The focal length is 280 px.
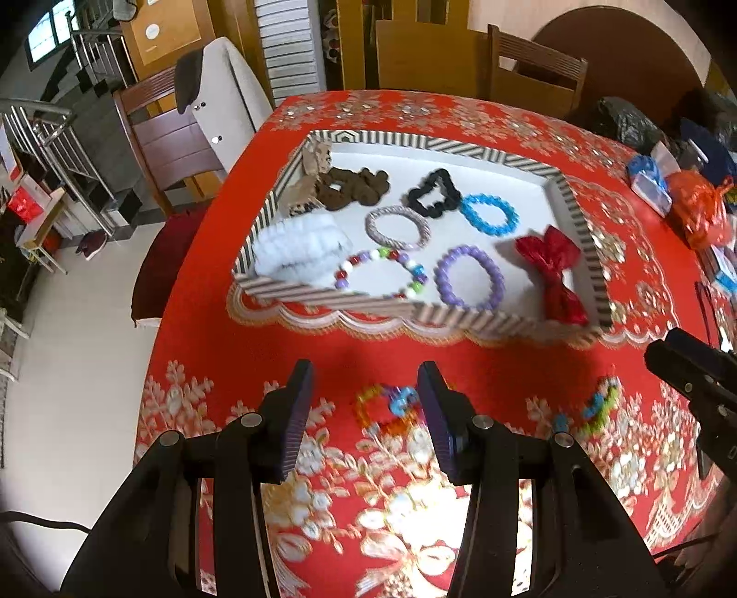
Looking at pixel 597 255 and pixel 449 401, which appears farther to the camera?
pixel 597 255

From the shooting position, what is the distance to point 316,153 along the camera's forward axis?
27.8 cm

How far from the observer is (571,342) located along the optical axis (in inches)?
8.20

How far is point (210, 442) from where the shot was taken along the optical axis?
6.9 centimetres

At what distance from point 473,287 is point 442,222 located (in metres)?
0.077

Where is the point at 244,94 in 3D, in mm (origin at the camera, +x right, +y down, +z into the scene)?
(-324, -552, 561)

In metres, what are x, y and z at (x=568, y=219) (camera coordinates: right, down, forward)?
(0.235, -0.094, 0.258)

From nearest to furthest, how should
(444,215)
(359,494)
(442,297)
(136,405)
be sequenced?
(359,494), (442,297), (444,215), (136,405)

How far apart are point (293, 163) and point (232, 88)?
0.550 meters

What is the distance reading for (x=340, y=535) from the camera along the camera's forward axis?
0.488ft

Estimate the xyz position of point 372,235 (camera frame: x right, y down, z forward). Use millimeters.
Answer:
(7, -61, 258)

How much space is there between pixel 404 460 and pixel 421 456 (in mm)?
13

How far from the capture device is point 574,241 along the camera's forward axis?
0.245 metres

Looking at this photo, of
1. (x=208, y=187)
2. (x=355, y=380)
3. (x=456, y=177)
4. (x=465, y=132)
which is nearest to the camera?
(x=355, y=380)

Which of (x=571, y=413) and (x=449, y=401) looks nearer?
(x=449, y=401)

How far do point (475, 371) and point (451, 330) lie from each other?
0.126ft

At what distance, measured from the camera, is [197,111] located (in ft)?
1.827

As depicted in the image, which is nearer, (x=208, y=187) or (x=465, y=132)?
(x=465, y=132)

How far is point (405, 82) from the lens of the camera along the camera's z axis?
0.735 metres

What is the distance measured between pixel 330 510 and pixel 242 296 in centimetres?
19.2

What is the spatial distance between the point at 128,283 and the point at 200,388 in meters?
1.551

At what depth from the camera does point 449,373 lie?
20.4 cm

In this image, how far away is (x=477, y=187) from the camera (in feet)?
0.972
